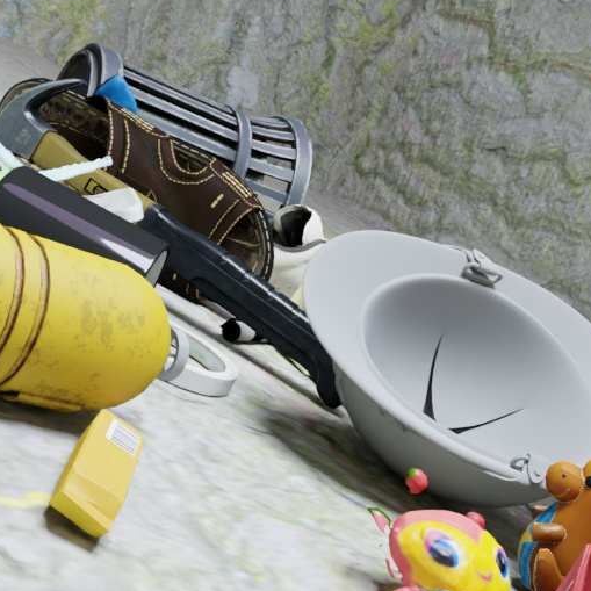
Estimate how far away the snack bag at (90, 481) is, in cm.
42.0
